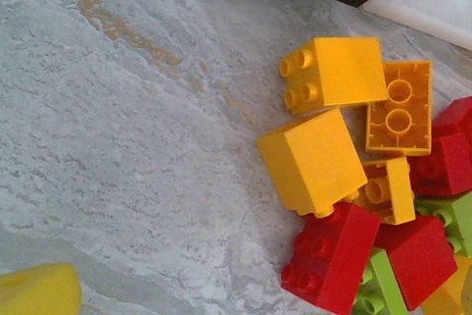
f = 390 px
Using the usual image convention with the origin at the top-left corner, which has a smaller row index: the red lego seen at (468, 115) or the red block seen at (324, 270)?
the red lego

Suppose the red lego seen at (468, 115) and a cup placed at the exact middle of the image trade positions. Which way does the red lego seen at (468, 115) travel, right or left?
left

Using the usual image convention with the origin at the top-left corner, which has a smaller row index: the red block seen at (324, 270) or the red lego seen at (468, 115)?
the red lego

If the red block seen at (324, 270) and the red lego seen at (468, 115) traded places, would the red lego seen at (468, 115) then be on the right or left of the red block seen at (324, 270) in the photo?
left

